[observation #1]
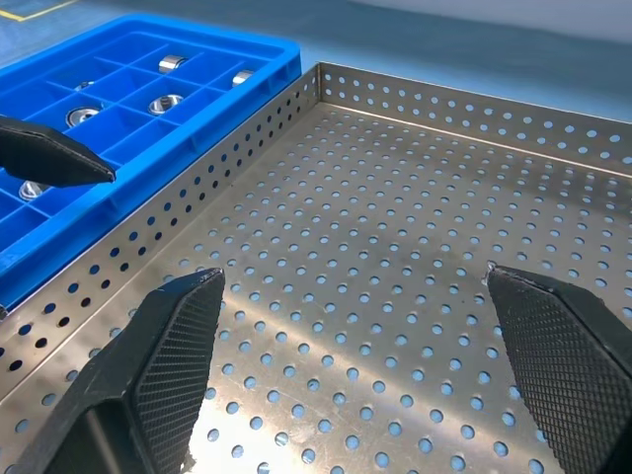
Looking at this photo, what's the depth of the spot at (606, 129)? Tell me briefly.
Estimated at 30.2 cm.

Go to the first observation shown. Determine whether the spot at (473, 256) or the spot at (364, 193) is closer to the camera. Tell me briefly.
The spot at (473, 256) is nearer the lens.

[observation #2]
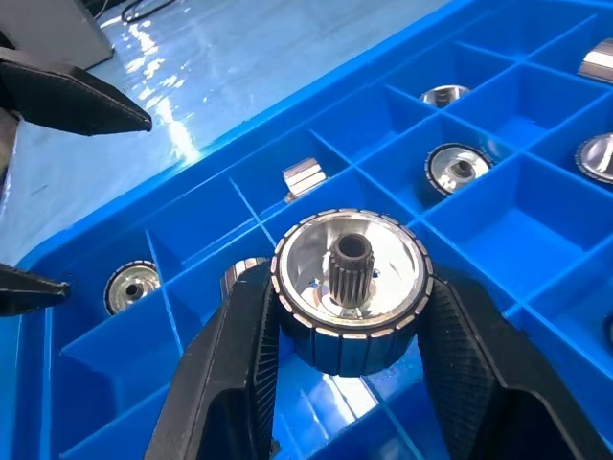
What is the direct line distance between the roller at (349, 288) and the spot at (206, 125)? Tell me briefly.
30.5 cm or so.

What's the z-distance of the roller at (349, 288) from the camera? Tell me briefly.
Close to 7.6 cm.

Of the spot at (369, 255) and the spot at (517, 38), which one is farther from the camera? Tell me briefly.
That would be the spot at (517, 38).

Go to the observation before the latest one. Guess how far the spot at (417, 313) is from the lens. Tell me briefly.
Its depth is about 24.4 cm.

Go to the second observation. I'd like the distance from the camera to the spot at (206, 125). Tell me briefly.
Approximately 34.5 cm.

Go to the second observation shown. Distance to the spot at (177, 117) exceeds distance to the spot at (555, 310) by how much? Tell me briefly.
Roughly 23.0 cm.

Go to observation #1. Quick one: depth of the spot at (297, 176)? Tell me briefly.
Estimated at 34.7 cm.

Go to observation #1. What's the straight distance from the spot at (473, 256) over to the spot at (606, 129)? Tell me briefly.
Straight line: 15.7 cm.

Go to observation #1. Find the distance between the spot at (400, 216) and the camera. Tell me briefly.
Approximately 30.3 cm.

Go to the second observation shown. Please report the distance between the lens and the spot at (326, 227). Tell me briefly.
9.0 cm or so.

